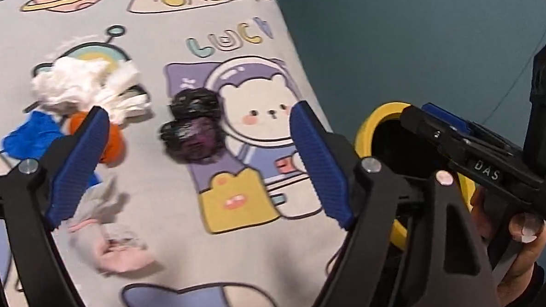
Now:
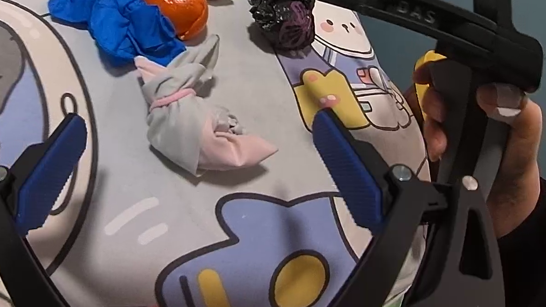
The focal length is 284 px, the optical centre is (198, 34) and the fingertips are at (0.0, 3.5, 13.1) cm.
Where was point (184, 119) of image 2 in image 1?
[83, 242]
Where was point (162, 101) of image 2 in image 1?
[72, 228]
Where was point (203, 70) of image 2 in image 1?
[102, 203]
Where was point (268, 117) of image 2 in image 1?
[167, 226]
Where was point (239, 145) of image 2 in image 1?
[122, 259]
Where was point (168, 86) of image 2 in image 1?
[73, 220]
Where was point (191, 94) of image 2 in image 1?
[90, 223]
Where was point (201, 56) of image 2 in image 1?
[101, 192]
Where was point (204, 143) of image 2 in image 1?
[96, 259]
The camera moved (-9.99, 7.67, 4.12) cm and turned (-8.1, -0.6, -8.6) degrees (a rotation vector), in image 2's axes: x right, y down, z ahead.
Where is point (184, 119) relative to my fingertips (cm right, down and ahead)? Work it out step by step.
Match in image 1: (83, 242)
Lens distortion: too large to triangulate
Depth by eye ≈ 13.7 cm
Right of the camera = (x − centre x) × depth ÷ focal length = (184 − 198) × 13.7 ÷ 284 = -0.7 cm
Down from the camera = (y − centre y) × depth ÷ focal length = (119 − 34) × 13.7 ÷ 284 = 4.1 cm
From the fingertips = (right, down, depth) − fingertips = (-0.7, 4.1, 13.7) − (0.0, 3.5, 13.1) = (-0.7, 0.6, 0.6) cm
Between the fingers? yes
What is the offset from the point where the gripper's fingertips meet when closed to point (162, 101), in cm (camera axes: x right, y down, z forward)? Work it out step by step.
Match in image 1: (72, 228)
Lens distortion: too large to triangulate
Depth by eye ≈ 14.4 cm
Right of the camera = (x − centre x) × depth ÷ focal length = (162 − 198) × 14.4 ÷ 284 = -1.8 cm
Down from the camera = (y − centre y) × depth ÷ focal length = (101 − 34) × 14.4 ÷ 284 = 3.4 cm
From the fingertips = (right, down, depth) − fingertips = (-1.8, 3.4, 14.4) − (0.0, 3.5, 13.1) = (-1.8, -0.1, 1.3) cm
Between the fingers? maybe
